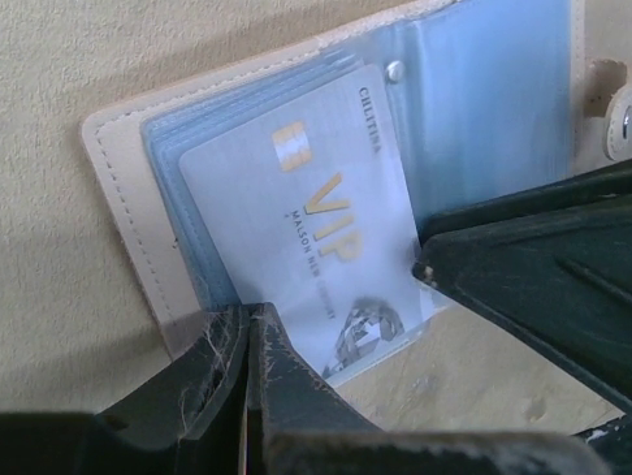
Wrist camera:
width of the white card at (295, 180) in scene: 56 mm
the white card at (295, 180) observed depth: 145 mm
